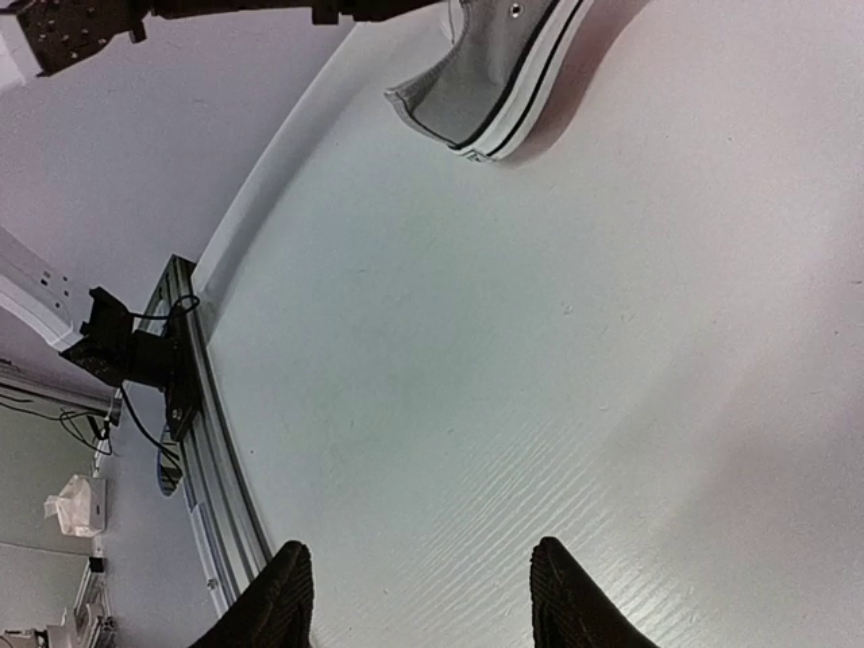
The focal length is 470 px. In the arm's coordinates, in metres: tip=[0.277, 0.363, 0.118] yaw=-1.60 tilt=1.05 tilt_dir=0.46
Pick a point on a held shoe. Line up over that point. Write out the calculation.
Held shoe: pixel (493, 81)
Going straight down, the gripper lands at: (605, 528)
Offset right in the picture: about -0.004 m
Offset up in the picture: about 0.224 m
Picture right, in the arm's axes = (cos(yaw), sin(yaw)) = (cos(-1.60), sin(-1.60)) = (-0.029, -1.000)
Picture up, in the arm's axes = (-sin(yaw), cos(yaw)) = (1.000, -0.029)
Move = offset right * picture right + offset up * picture up = -0.004 * (-0.029, -1.000) + 0.224 * (1.000, -0.029) = (0.224, -0.002) m
Target = tip + move = (0.277, 0.363) + (0.224, -0.002) = (0.501, 0.361) m
Distance to move = sqrt(0.224^2 + (-0.002)^2) = 0.224 m
Lined up before the move (within 0.02 m)? 0.224 >= 0.02, so no
